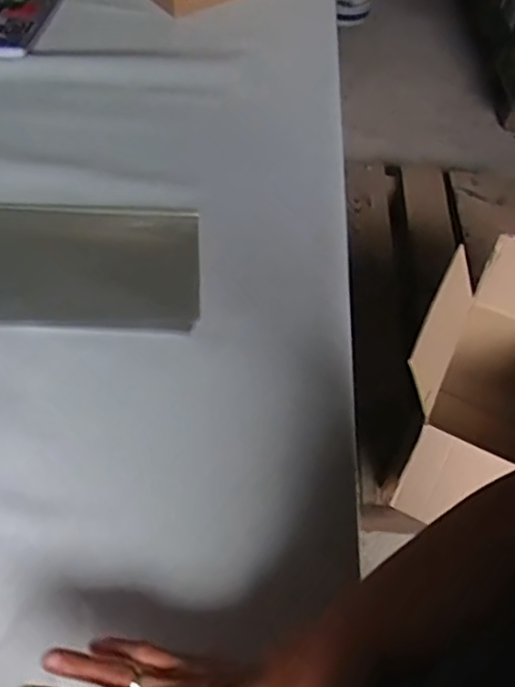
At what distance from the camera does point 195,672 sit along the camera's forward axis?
1.352 feet

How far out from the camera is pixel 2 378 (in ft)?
1.909

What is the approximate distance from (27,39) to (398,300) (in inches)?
41.68

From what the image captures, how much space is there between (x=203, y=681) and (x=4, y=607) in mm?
170

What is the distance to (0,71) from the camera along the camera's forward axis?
0.819m

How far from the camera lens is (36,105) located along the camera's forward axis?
787mm

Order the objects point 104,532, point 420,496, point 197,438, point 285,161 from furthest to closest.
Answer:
point 420,496, point 285,161, point 197,438, point 104,532

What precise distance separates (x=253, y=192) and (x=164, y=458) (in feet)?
1.079

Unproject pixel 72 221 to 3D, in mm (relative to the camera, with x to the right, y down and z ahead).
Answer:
(-210, -139, 696)

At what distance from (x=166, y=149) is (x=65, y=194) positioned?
0.130 meters

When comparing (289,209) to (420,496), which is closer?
(289,209)

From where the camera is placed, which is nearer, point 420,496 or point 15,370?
point 15,370

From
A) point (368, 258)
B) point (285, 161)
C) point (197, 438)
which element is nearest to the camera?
point (197, 438)

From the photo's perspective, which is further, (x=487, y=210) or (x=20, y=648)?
(x=487, y=210)

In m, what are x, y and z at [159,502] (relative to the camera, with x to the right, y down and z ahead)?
(-0.081, 0.131, 0.527)

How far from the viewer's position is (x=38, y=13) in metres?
0.950

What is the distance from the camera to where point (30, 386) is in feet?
1.905

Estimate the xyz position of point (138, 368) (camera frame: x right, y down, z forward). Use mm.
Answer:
(-115, 23, 600)

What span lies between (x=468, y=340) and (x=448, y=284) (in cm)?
15.2

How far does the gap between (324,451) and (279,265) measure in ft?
0.719

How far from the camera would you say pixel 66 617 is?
0.473 meters

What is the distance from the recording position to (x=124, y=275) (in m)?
0.659

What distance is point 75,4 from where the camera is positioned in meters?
0.963
